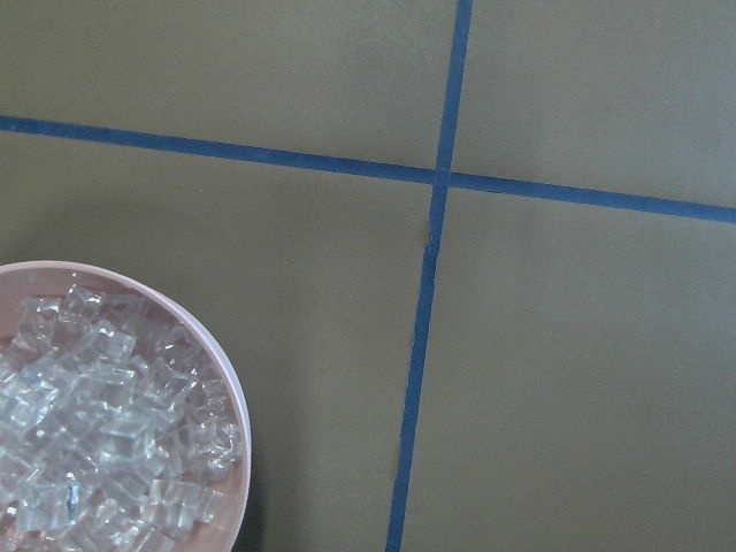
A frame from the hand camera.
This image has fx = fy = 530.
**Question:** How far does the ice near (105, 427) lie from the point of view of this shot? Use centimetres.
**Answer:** Roughly 30.0 cm.

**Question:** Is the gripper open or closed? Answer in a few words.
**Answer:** No gripper is visible.

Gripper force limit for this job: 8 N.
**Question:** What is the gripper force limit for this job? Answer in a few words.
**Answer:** 8 N

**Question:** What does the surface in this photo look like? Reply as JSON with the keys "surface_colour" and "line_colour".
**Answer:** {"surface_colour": "greyish brown", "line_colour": "blue"}

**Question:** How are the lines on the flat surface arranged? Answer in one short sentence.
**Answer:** Two straight lines cross each other, dividing the surface into four sections.

